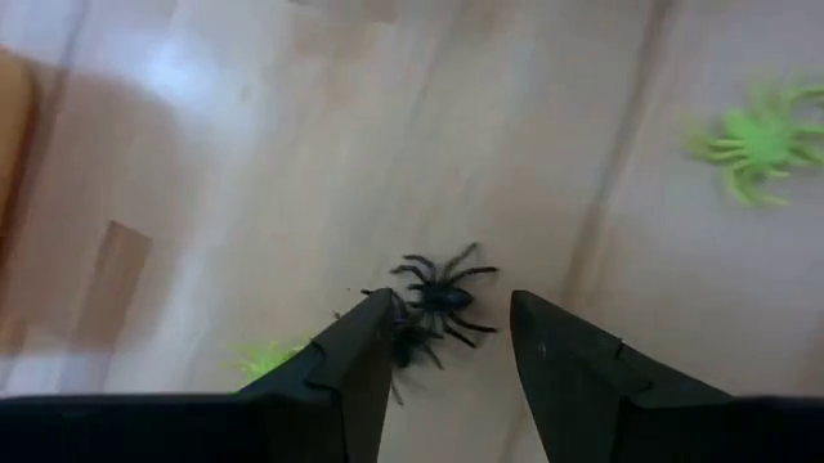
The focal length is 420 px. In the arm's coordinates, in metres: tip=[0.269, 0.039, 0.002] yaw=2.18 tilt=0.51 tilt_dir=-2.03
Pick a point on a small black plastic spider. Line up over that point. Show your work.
Small black plastic spider: at (443, 295)
Spot straight below the gripper: (461, 304)
Offset right in the picture ≈ -0.005 m
Offset up in the picture ≈ 0.003 m
Picture right, in the arm's axes = (cos(yaw), sin(yaw)) = (cos(2.18), sin(2.18)) = (-0.572, 0.820)
Picture up, in the arm's axes = (-sin(yaw), cos(yaw)) = (-0.820, -0.572)
Move = offset right × picture right + offset up × picture up = -0.005 × (-0.572, 0.820) + 0.003 × (-0.820, -0.572) = (0.000, -0.006) m
Target = tip + move = (0.269, 0.039) + (0.000, -0.006) = (0.269, 0.033) m
Length of the move = √(0.000² + (-0.006)²) = 0.006 m
Already lined up (within 0.02 m)? 0.006 < 0.02, so yes
